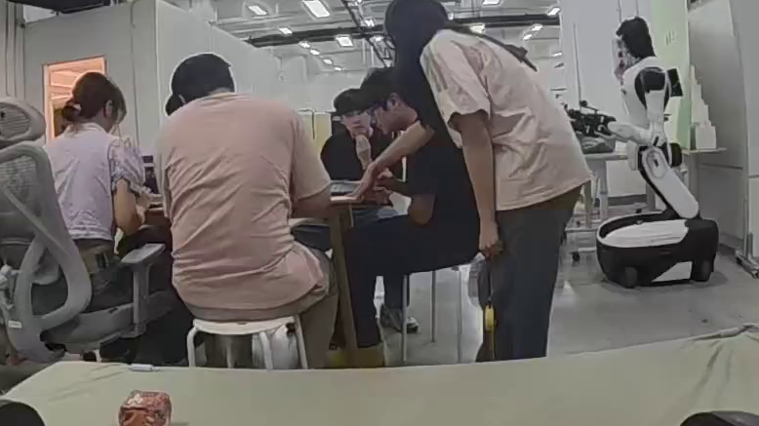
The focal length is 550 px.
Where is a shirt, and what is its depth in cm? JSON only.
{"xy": [239, 160], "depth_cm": 151.0}
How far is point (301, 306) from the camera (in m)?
1.58
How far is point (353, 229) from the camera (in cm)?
214.1
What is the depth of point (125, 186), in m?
1.78
